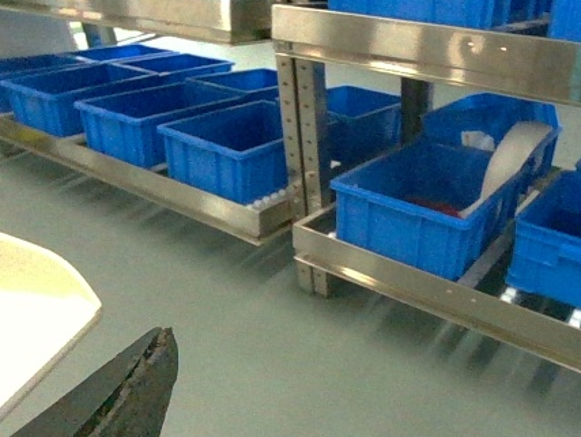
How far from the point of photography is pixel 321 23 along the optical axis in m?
1.09

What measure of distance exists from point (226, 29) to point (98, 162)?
0.90 meters

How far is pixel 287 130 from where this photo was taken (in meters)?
1.47

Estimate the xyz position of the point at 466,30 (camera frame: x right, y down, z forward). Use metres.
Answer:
(0.295, -0.317, 0.882)

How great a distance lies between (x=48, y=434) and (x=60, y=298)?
250 mm

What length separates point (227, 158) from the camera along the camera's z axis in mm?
1522

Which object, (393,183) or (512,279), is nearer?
(512,279)

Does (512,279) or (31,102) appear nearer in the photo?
(512,279)

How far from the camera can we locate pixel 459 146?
1528 millimetres

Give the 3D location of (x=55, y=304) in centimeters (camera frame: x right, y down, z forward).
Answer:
(-12.6, 4.6, 31.0)

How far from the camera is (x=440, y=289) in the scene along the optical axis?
117.0 cm

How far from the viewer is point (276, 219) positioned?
61.92 inches

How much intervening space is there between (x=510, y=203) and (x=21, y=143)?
192.3cm

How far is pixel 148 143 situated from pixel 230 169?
0.40 meters

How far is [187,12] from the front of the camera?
1296 mm

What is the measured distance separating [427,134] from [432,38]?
2.355ft

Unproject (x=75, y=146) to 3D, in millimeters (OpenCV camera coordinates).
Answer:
(-758, -259, 2024)

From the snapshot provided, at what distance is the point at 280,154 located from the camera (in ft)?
5.22

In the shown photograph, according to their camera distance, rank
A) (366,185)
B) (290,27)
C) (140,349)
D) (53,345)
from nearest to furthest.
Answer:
(140,349), (53,345), (290,27), (366,185)

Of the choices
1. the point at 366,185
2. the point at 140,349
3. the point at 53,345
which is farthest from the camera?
the point at 366,185

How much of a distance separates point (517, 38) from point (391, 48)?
0.801ft

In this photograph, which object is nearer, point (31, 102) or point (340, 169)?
point (340, 169)

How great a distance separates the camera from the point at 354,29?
1038mm
